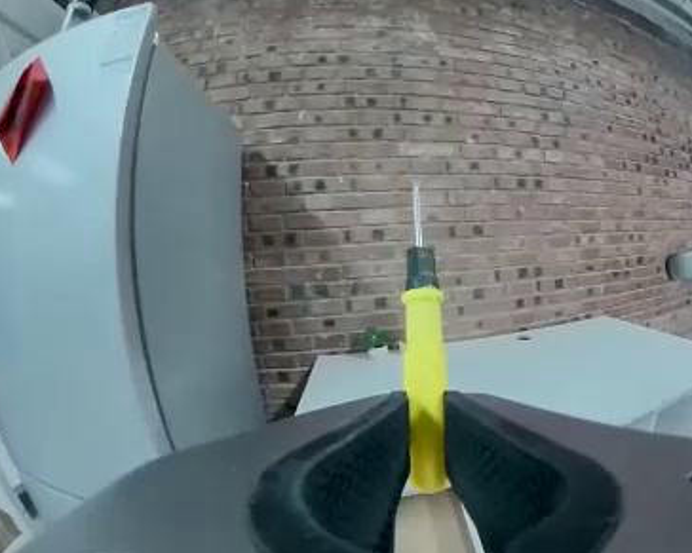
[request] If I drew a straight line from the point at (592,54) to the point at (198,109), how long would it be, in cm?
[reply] 166.2 cm
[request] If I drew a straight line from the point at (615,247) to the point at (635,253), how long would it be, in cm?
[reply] 16.3 cm
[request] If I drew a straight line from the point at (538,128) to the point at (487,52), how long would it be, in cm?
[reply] 38.4 cm
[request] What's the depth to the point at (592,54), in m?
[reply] 0.811 m
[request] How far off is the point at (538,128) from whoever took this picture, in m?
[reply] 0.877 m
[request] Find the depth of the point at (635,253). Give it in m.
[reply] 0.904 m
